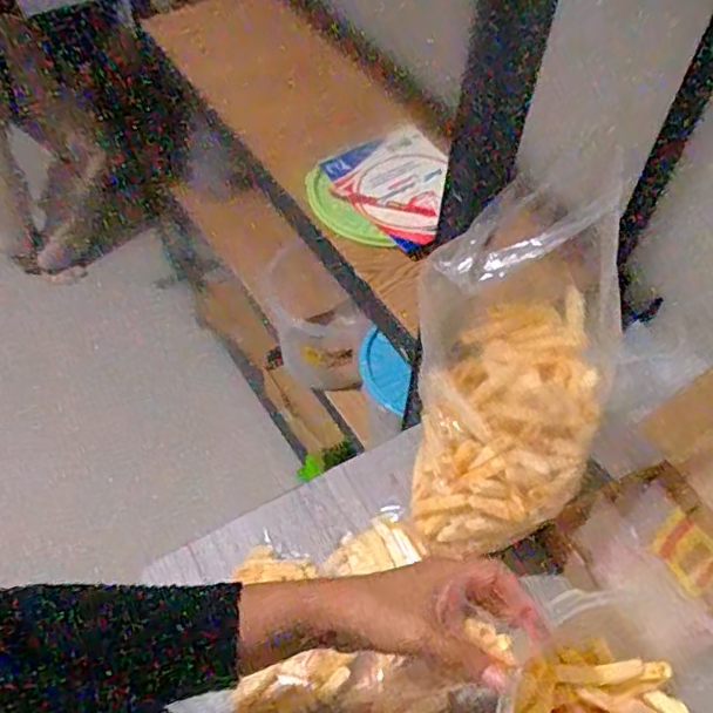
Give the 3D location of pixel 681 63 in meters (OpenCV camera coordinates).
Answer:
(0.301, -0.270, 0.619)

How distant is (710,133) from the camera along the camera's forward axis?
0.669m

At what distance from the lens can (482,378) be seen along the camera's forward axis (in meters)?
0.672

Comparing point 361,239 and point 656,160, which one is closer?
point 656,160

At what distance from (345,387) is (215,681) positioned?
0.767 m

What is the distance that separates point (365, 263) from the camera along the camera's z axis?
84.0cm

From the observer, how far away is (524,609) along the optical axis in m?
0.463

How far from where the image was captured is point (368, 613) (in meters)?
0.434

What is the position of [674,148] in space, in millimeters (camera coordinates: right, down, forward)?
(332, -217, 699)

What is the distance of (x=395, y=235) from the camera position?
869mm

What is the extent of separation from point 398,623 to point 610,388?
1.431 ft

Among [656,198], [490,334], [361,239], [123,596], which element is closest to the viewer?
[123,596]

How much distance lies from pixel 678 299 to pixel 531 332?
8.83 inches

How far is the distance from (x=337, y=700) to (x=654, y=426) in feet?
1.442

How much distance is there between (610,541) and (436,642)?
339 millimetres

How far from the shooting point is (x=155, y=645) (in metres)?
0.419

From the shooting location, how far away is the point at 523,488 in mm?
613

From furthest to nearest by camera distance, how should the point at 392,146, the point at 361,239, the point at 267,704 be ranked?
the point at 392,146
the point at 361,239
the point at 267,704

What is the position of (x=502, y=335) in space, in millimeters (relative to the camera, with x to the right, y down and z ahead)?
(146, -20, 668)

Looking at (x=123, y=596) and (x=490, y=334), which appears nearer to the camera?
(x=123, y=596)

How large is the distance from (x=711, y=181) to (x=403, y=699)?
595 millimetres

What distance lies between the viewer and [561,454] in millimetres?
609

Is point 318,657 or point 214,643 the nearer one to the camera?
point 214,643
